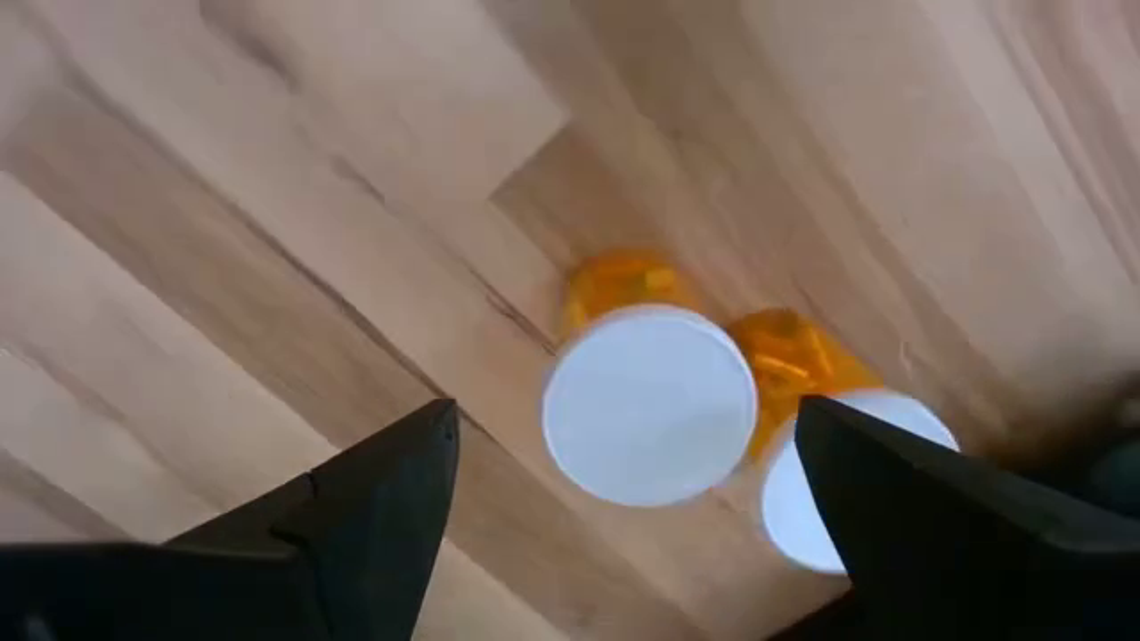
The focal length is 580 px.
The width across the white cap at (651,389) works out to 4.4 centimeters.
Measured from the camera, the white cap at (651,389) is 11.8 centimeters away.
